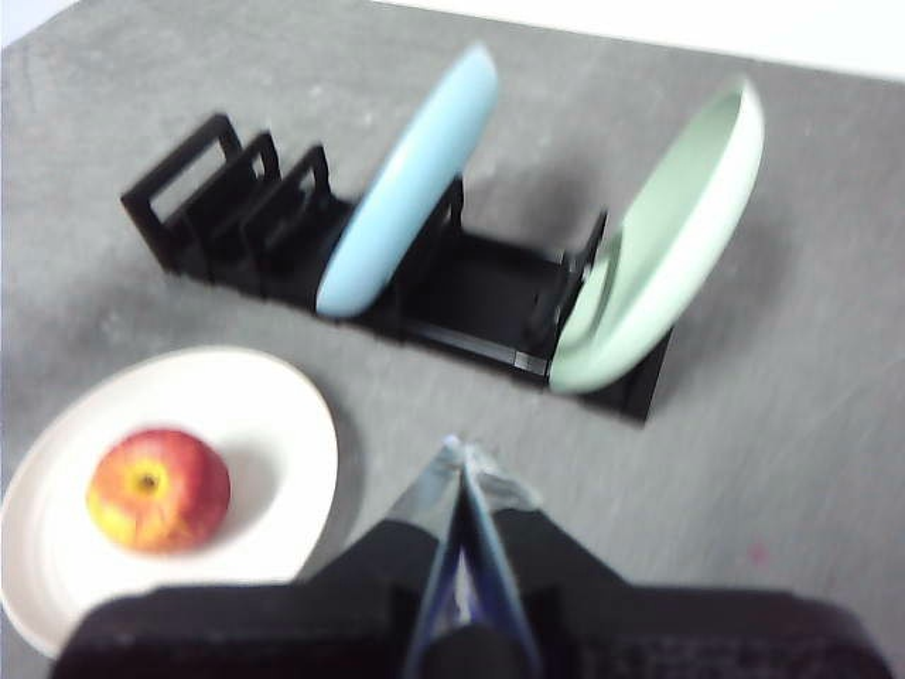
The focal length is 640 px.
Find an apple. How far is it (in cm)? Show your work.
Location: (159, 488)
Endpoints: (100, 462), (219, 521)
Apparent size = sqrt((219 - 100)**2 + (521 - 462)**2) = 133 px
True size ~ 6.9 cm
Distance from the camera = focal length * true size / apparent size = 640 * 6.9 / 133 = 33.2 cm
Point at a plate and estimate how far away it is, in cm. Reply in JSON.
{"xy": [241, 399], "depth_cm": 43.4}
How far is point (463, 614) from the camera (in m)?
0.119
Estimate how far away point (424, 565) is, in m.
0.084
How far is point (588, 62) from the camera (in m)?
0.684
